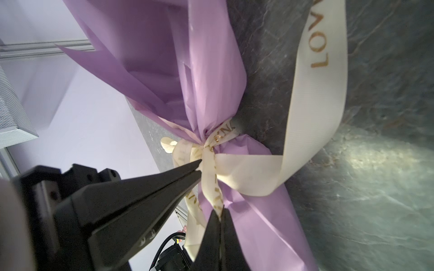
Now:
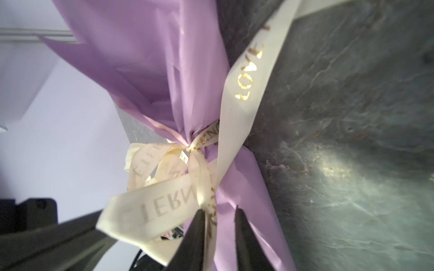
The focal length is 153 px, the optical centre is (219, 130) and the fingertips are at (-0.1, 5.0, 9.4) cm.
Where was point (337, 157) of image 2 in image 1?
[368, 148]
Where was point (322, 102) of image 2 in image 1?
[349, 89]
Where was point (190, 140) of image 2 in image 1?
[204, 138]
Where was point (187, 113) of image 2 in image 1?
[200, 111]
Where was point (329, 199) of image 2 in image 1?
[358, 192]
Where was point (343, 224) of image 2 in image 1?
[376, 219]
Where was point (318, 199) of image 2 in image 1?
[345, 192]
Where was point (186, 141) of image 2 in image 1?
[200, 140]
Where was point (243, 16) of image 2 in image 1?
[257, 5]
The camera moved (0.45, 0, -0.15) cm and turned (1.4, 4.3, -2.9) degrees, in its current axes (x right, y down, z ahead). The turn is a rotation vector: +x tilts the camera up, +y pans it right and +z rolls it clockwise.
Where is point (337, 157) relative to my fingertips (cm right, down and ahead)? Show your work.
In image 1: (368, 148)
Lens distortion: small
Corrected for the turn = (368, 148) rotated by (-1.4, -4.3, 2.9) degrees = (346, 157)
Parallax in x = 346 - 337 = 9 px, too small to triangulate
Depth by eye ≈ 9.6 cm
Right of the camera = (x - centre x) × depth / focal length = (337 - 219) × 9.6 / 153 = 7.4 cm
Down from the camera = (y - centre y) × depth / focal length = (157 - 130) × 9.6 / 153 = 1.7 cm
From the fingertips = (right, down, depth) - fingertips = (7.4, 1.7, 9.6) - (-0.1, 5.0, 9.4) = (7.5, -3.3, 0.2) cm
Between the fingers? no
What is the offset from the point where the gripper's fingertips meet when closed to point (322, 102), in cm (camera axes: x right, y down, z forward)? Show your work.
In image 1: (349, 89)
Lens distortion: small
Corrected for the turn = (349, 89) rotated by (-1.4, -4.3, 2.9) degrees = (331, 101)
Parallax in x = 331 - 322 = 9 px, too small to triangulate
Depth by eye ≈ 9.3 cm
Right of the camera = (x - centre x) × depth / focal length = (322 - 219) × 9.3 / 153 = 6.3 cm
Down from the camera = (y - centre y) × depth / focal length = (102 - 130) × 9.3 / 153 = -1.7 cm
From the fingertips = (right, down, depth) - fingertips = (6.3, -1.7, 9.3) - (-0.1, 5.0, 9.4) = (6.4, -6.7, -0.1) cm
Between the fingers? no
